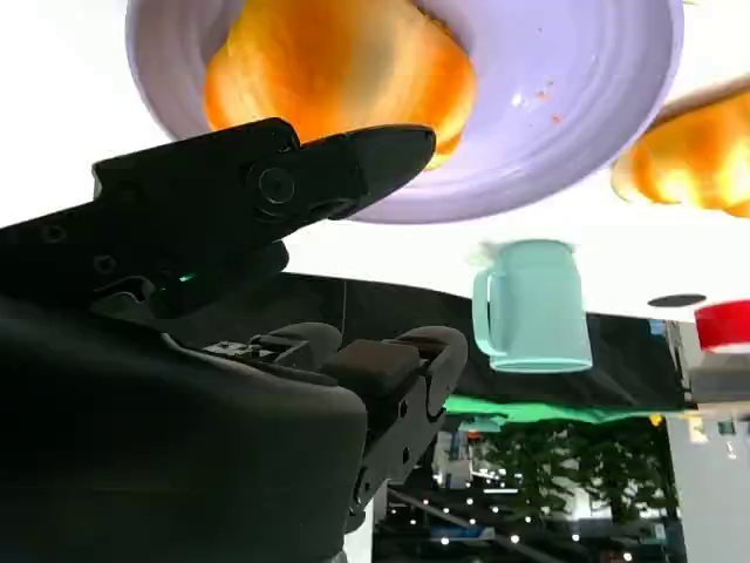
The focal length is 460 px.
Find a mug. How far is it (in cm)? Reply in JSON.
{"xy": [527, 304], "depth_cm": 34.2}
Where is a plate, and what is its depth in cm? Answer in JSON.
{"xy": [577, 73], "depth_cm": 17.9}
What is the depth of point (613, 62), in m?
0.168
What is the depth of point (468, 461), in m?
4.899
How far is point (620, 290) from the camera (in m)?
0.475
